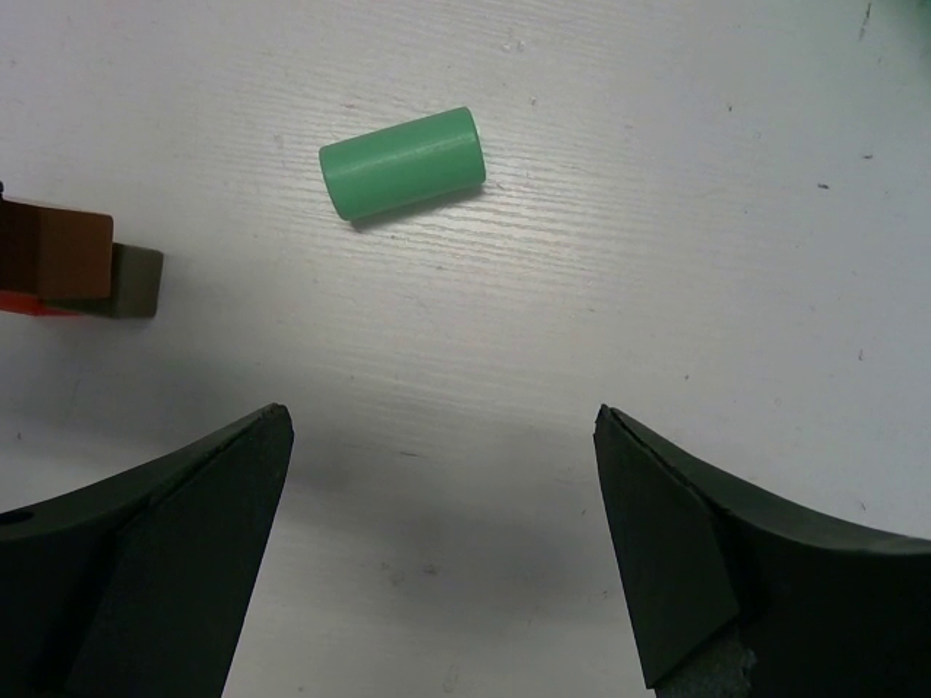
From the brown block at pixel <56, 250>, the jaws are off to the right as seen in the photo.
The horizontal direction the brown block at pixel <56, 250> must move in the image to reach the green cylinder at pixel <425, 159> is right.
